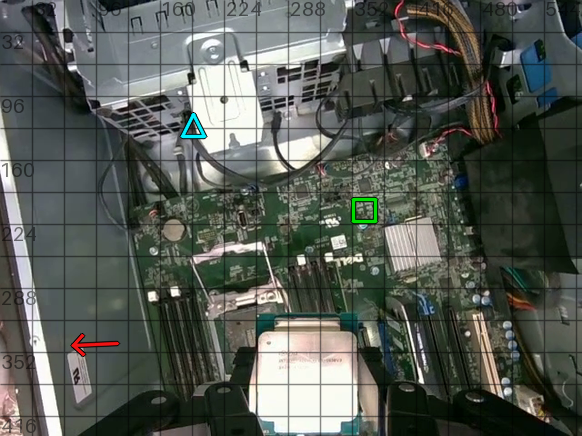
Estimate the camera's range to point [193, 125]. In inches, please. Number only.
10.7
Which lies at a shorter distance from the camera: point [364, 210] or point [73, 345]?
point [73, 345]
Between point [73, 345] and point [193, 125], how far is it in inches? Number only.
6.7
